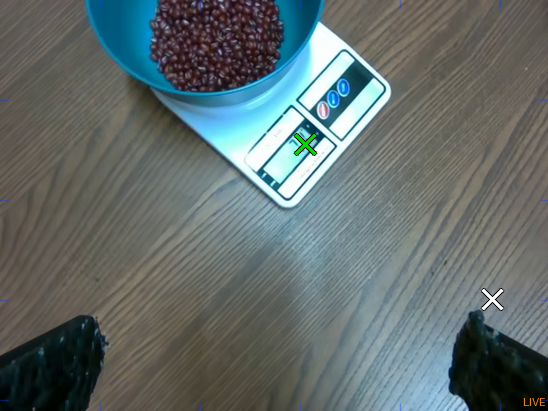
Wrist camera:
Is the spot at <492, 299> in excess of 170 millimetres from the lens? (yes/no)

Yes.

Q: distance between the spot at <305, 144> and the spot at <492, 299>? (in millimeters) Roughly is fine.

Approx. 221 millimetres.

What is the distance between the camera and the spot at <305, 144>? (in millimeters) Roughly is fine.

Approx. 330 millimetres.

